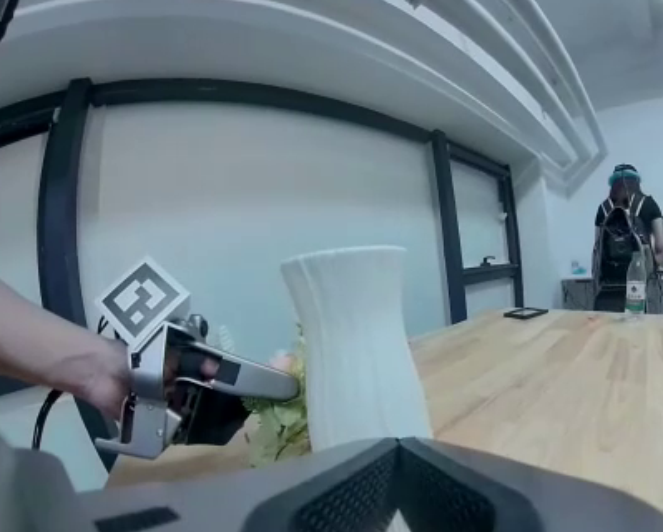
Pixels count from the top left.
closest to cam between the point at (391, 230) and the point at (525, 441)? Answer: It's the point at (525, 441).
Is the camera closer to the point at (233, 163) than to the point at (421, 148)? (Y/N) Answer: Y
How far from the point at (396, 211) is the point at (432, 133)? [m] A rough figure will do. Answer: 0.6 m
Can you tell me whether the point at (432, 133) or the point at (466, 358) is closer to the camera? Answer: The point at (466, 358) is closer to the camera.
